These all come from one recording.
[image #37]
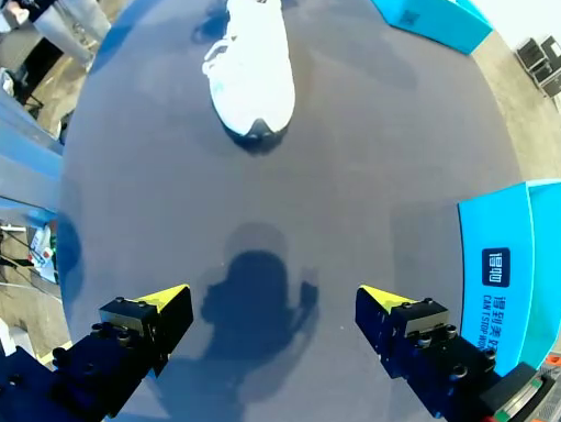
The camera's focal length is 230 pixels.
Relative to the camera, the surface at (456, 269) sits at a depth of 279mm.
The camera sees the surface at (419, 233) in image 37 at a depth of 282mm.
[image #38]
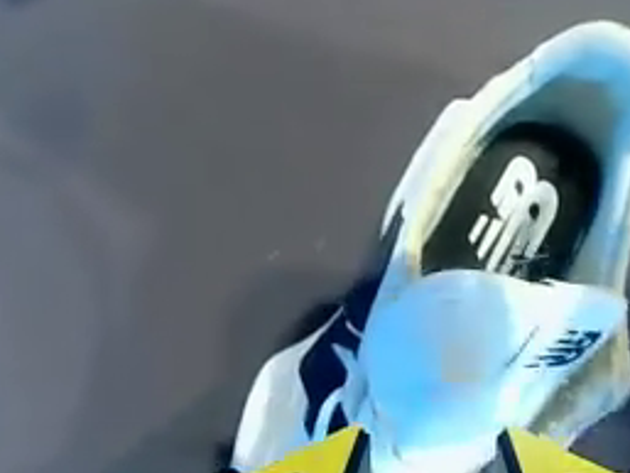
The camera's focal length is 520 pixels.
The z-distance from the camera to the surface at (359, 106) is 255mm.
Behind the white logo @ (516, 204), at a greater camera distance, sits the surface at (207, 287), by 38mm.
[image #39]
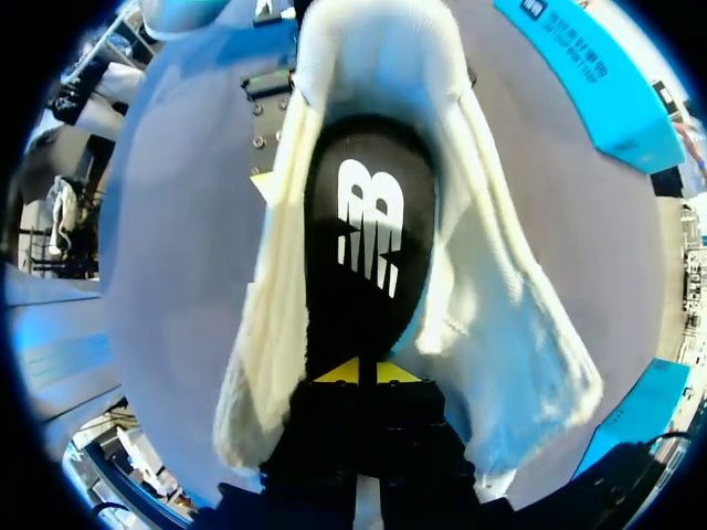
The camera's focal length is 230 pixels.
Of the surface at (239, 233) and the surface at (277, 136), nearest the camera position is the surface at (277, 136).
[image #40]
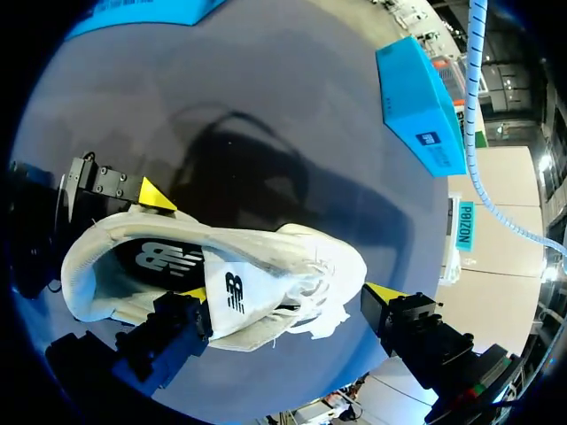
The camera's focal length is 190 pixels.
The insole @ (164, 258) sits 117mm from the camera.
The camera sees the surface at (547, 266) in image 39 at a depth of 151mm.
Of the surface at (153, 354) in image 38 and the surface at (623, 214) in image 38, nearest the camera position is the surface at (623, 214) in image 38.
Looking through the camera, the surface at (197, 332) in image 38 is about 237mm away.
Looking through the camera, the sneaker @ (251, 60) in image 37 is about 214mm away.
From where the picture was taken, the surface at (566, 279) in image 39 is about 152mm away.
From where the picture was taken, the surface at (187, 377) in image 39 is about 139mm away.
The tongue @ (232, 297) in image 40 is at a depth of 97mm.
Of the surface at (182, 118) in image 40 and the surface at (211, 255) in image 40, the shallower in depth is the surface at (211, 255) in image 40.
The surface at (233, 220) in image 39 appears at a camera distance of 142mm.
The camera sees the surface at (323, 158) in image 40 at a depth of 249mm.
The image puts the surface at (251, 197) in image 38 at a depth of 248mm.
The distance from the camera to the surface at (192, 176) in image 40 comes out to 163mm.
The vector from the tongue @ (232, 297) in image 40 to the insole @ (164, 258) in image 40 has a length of 71mm.
